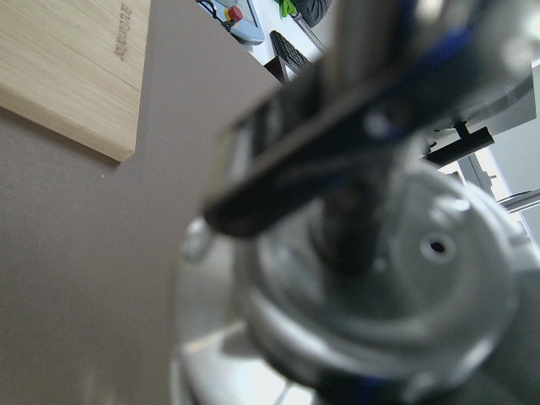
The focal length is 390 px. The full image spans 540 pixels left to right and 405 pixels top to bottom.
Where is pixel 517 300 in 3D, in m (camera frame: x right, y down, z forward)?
(0.087, 0.035, 0.137)

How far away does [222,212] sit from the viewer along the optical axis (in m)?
0.118

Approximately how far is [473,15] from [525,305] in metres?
0.100

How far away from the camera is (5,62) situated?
23.4cm

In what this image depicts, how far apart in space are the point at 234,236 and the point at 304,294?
0.035 meters

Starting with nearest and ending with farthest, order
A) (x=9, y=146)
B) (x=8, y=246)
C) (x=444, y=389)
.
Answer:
(x=444, y=389), (x=8, y=246), (x=9, y=146)

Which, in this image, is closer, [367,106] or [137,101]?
[367,106]

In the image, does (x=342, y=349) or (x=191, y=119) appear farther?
(x=191, y=119)

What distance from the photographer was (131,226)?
0.281 metres

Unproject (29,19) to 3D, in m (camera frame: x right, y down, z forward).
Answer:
(-0.162, -0.122, 0.260)

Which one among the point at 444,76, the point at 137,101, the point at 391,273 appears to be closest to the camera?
the point at 444,76

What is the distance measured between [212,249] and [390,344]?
0.239 feet

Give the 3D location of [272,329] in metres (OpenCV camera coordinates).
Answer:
(0.000, 0.043, 0.131)

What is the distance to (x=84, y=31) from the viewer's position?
29.7 cm

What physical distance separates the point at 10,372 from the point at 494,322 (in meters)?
0.214

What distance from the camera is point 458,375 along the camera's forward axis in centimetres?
12.2

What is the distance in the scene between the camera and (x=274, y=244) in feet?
0.476

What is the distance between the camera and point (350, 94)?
0.097 m

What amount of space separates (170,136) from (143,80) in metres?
0.056

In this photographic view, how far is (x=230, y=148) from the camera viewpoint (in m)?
0.124

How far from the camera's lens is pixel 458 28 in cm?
9.0

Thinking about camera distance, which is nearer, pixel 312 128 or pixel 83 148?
pixel 312 128
